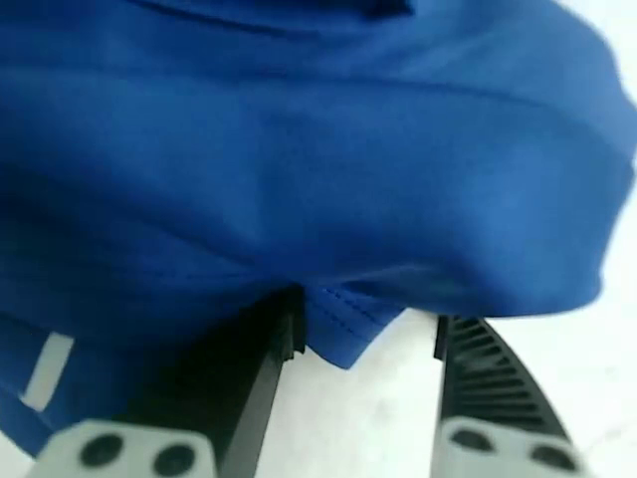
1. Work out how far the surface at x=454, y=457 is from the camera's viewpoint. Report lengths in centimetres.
7.2 centimetres
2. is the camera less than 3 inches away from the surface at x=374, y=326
no
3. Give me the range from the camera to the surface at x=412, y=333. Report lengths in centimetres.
12.4 centimetres
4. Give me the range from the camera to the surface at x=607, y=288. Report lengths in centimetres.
11.6 centimetres
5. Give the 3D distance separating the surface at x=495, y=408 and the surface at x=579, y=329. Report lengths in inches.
2.0 inches
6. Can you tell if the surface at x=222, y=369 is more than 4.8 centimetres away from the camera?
yes
